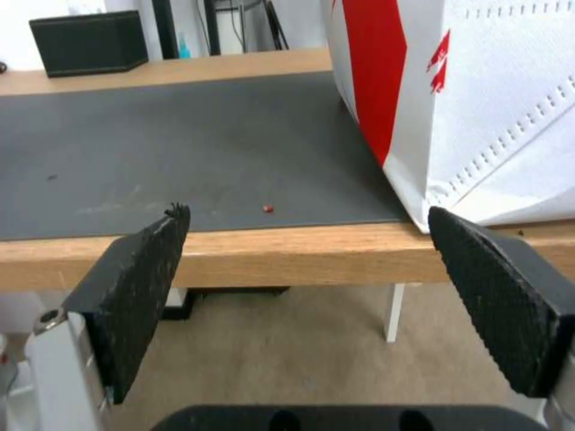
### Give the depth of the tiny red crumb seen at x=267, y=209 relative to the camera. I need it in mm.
About 246 millimetres.

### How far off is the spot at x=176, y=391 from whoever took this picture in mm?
About 970 millimetres.

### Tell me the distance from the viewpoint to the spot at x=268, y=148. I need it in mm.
About 327 millimetres.

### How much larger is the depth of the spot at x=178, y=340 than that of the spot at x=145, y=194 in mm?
About 832 millimetres.

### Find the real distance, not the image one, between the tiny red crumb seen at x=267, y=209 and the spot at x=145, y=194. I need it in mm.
About 122 millimetres.

